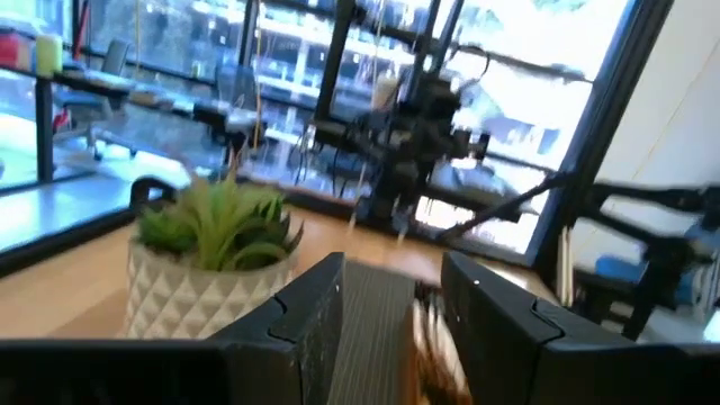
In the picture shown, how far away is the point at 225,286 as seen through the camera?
0.266 meters

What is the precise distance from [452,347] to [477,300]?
0.314m

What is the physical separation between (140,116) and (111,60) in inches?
28.52

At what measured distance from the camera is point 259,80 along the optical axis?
3232 millimetres

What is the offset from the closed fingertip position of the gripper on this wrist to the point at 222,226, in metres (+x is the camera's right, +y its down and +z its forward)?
(-0.123, -0.003, 0.182)

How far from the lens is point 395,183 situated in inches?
29.90

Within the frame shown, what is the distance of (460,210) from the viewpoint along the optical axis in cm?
111.9

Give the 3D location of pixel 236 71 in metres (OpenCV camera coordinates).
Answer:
(-1.132, -1.215, 3.249)

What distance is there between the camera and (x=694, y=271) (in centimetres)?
75.1

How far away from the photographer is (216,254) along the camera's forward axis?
285 mm

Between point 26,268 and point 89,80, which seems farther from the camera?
point 89,80

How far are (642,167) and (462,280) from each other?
142.63 inches

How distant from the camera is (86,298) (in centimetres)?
37.2

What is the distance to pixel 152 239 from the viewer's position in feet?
0.912

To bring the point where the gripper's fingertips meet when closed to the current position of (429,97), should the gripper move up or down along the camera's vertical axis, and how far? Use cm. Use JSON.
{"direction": "up", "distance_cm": 21.2}

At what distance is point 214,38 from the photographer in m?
3.250

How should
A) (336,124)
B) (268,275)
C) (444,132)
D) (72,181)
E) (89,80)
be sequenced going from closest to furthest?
1. (268,275)
2. (444,132)
3. (336,124)
4. (89,80)
5. (72,181)

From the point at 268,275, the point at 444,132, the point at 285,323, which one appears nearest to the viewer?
the point at 285,323

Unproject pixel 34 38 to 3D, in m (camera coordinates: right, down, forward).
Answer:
(-1.863, -0.953, 2.045)

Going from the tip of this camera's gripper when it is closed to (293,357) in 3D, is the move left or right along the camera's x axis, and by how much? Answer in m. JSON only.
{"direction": "left", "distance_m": 0.020}

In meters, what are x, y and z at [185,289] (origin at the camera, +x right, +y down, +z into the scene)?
(-0.128, 0.059, 0.260)

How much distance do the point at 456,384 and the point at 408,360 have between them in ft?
0.308

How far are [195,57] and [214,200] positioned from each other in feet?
11.792

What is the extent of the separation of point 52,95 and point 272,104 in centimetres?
160.7

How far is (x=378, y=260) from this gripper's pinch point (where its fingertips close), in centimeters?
56.1

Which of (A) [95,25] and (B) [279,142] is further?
(A) [95,25]

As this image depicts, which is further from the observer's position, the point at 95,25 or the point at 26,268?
the point at 95,25
